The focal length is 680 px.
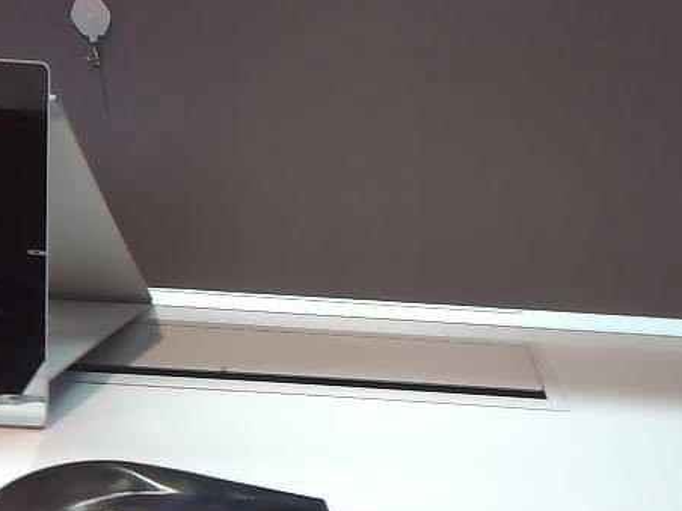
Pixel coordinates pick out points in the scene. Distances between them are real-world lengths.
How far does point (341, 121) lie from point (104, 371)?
27.4 centimetres

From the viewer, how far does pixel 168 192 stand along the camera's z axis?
0.617 meters

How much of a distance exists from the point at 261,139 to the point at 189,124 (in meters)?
0.061

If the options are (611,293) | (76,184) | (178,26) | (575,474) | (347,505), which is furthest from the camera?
(611,293)

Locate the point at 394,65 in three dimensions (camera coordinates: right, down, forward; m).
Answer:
(0.044, -0.154, 0.563)

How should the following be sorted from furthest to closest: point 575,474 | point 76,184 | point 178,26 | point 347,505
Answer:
point 178,26 → point 76,184 → point 575,474 → point 347,505

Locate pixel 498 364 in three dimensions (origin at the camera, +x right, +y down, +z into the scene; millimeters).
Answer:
(134, 93, 574)

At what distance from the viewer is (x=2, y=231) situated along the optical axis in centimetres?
45.4

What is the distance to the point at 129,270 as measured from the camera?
619 millimetres

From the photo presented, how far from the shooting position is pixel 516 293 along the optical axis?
63.2cm

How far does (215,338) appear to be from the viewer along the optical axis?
1.962 feet

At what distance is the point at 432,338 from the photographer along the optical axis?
2.021 ft

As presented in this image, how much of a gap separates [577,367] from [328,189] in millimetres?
265

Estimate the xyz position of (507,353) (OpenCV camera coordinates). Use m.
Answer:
(0.147, 0.087, 0.595)

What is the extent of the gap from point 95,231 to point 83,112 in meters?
0.104

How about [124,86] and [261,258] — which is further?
[261,258]

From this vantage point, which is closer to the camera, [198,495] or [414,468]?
[198,495]

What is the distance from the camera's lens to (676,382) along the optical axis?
0.552 m

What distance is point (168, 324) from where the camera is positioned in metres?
0.621

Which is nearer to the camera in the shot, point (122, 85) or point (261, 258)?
point (122, 85)

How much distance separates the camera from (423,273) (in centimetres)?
63.0

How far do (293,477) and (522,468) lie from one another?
5.78 inches

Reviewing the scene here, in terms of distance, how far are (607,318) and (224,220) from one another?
0.368 m
